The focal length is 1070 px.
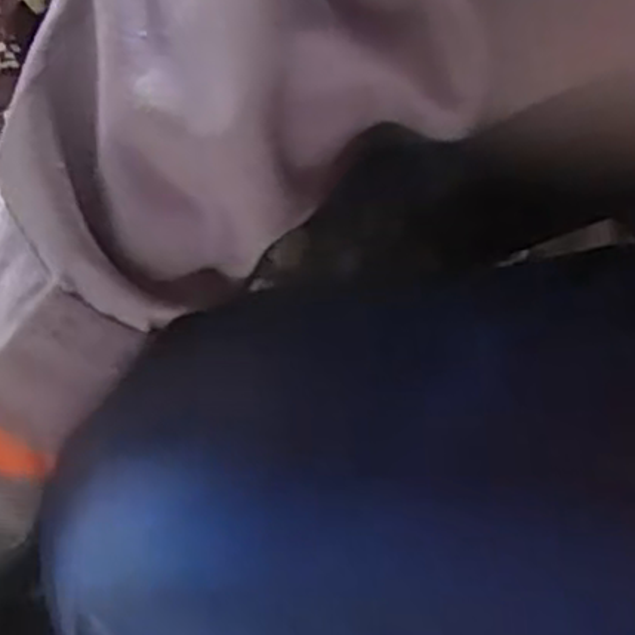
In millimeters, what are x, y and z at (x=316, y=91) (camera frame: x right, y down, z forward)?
(0, -60, 282)

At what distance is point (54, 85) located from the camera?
0.279 m

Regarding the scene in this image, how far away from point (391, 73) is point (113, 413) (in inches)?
4.98

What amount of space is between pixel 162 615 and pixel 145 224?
108mm

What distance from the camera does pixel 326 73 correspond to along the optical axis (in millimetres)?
277

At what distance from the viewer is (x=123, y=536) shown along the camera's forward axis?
11.83 inches

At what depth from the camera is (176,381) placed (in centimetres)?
31.8

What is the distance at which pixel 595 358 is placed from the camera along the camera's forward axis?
342mm

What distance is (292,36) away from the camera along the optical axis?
10.27 inches

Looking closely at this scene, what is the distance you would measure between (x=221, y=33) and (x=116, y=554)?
14.7cm

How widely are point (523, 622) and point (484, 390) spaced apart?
2.59 inches

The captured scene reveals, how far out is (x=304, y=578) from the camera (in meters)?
0.301

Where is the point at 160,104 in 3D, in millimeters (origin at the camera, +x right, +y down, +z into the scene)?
(-41, -56, 275)

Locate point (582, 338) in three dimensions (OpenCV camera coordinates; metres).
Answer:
(0.082, 0.006, 0.348)

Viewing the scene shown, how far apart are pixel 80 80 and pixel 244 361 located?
0.098 meters

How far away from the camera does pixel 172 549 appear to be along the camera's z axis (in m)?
0.296

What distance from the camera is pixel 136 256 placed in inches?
11.90
